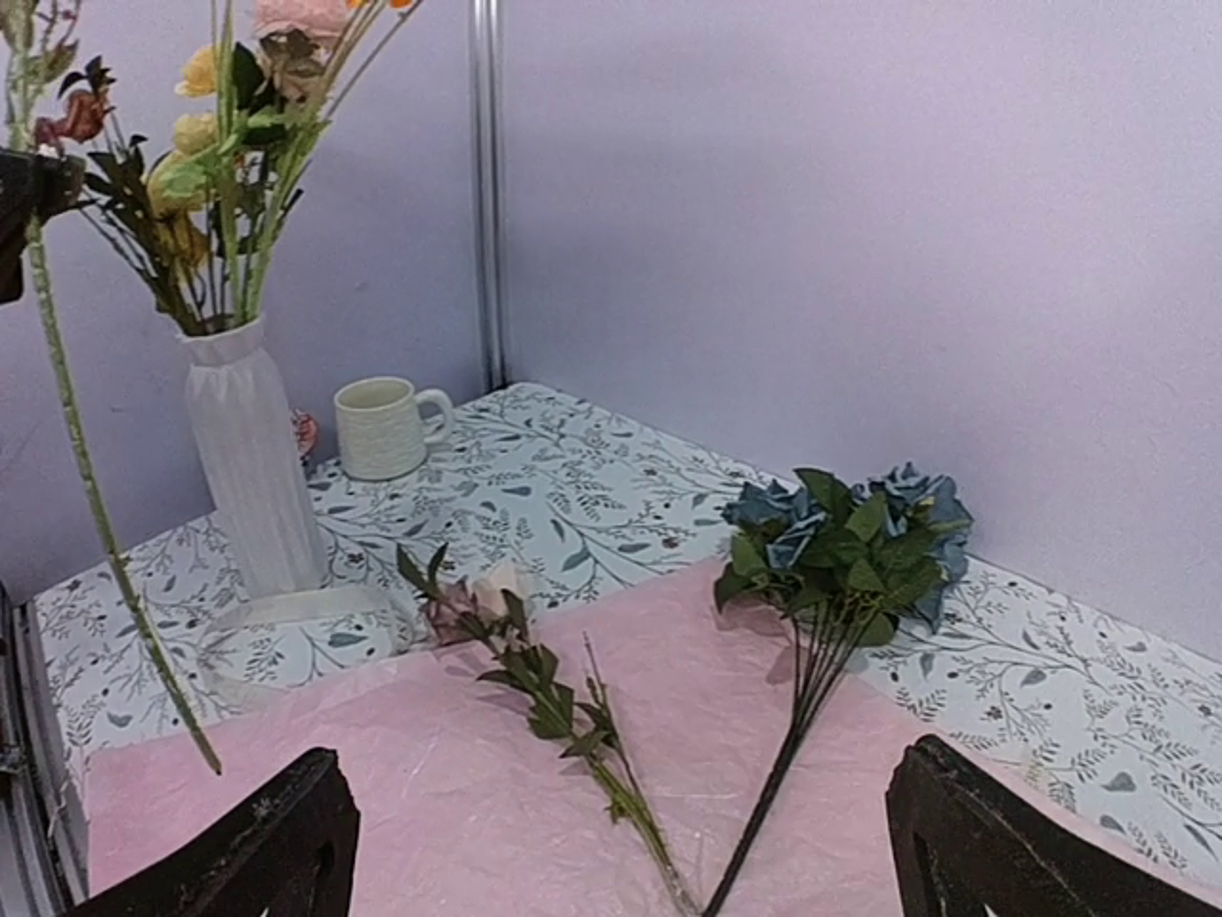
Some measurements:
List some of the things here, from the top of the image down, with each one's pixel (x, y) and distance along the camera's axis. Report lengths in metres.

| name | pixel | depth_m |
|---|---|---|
| yellow artificial flower | [201, 73] | 0.360 |
| yellow artificial flower | [193, 134] | 0.394 |
| yellow artificial flower | [163, 203] | 0.344 |
| yellow artificial flower | [184, 241] | 0.390 |
| white vase | [235, 394] | 0.411 |
| white mug | [382, 438] | 0.660 |
| blue artificial flower | [905, 488] | 0.485 |
| blue artificial flower | [800, 516] | 0.506 |
| pink cloth | [466, 812] | 0.339 |

